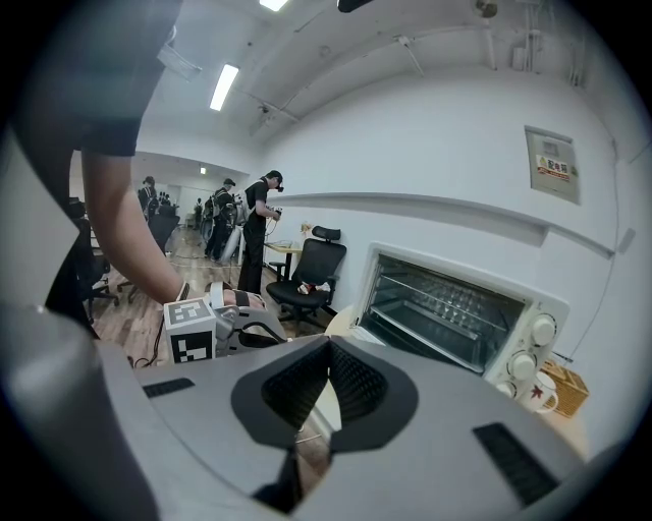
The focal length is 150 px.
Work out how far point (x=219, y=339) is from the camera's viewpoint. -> 0.168 m or so.
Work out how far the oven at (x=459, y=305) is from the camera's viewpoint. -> 0.387 m or so.
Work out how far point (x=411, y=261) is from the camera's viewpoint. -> 0.302 m or so.
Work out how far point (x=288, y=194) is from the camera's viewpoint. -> 2.448 m or so.
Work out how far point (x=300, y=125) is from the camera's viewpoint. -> 2.246 m or so.
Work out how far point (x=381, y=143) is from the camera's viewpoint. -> 1.280 m or so.
